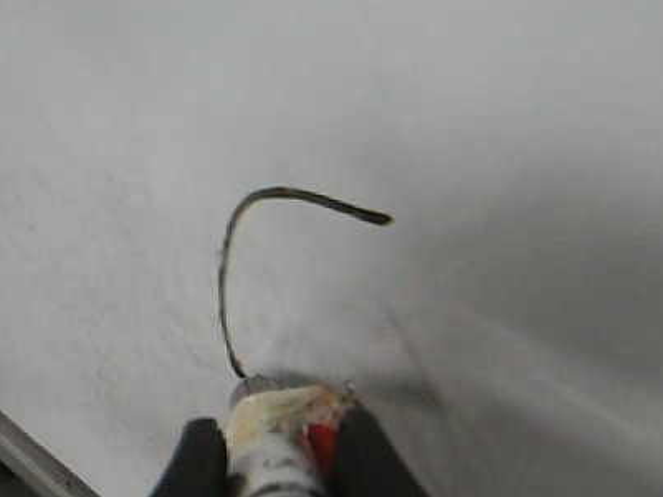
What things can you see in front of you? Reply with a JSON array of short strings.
["dark curved line", "whitish object with a red part", "dark gripper fingers", "pale grey surface"]
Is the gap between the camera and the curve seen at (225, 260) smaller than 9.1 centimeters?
no
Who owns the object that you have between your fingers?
I can't tell who owns it from a photo.
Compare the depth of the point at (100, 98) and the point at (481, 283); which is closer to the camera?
point at (481, 283)
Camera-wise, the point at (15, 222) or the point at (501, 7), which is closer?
point at (501, 7)
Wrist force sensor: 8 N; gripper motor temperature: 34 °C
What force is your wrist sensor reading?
8 N
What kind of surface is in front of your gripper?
A smooth, pale grey or white surface
